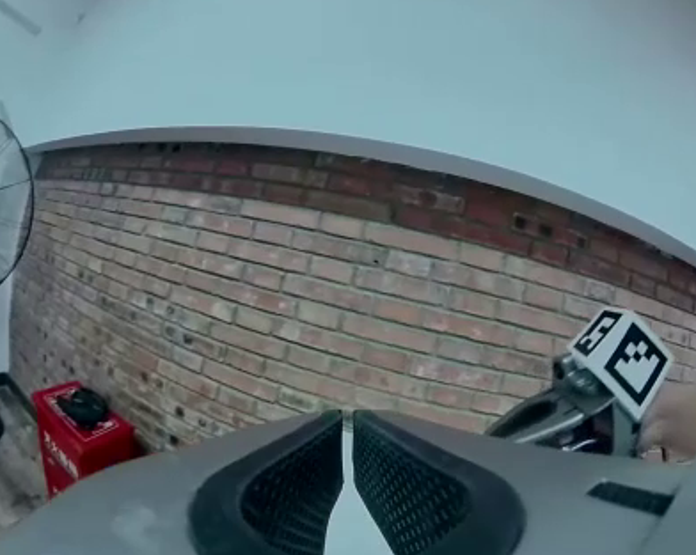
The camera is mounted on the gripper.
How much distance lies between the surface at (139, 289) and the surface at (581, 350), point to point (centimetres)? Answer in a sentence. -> The actual distance between the surface at (139, 289) and the surface at (581, 350) is close to 104.2 cm.
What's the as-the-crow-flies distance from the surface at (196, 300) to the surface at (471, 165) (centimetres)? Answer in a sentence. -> The estimated distance from the surface at (471, 165) to the surface at (196, 300) is 78.9 cm.
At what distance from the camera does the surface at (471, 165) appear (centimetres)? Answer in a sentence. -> The range from the camera to the surface at (471, 165) is 53.4 cm.
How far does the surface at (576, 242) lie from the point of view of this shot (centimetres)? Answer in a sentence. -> From the viewpoint of this photo, the surface at (576, 242) is 59.6 cm away.
